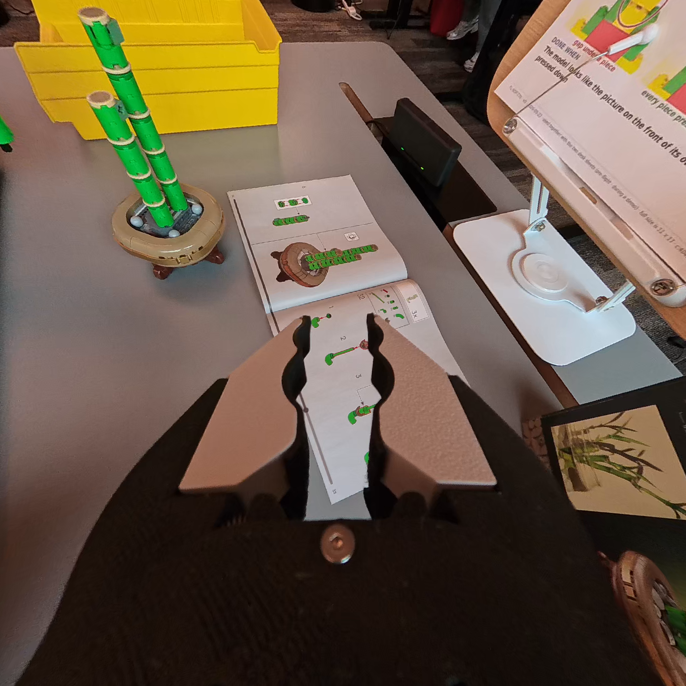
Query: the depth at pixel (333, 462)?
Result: 255 mm
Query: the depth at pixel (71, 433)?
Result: 239 mm
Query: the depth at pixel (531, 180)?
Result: 1708 mm
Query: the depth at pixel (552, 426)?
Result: 255 mm
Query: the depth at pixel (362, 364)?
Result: 298 mm
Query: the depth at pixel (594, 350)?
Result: 340 mm
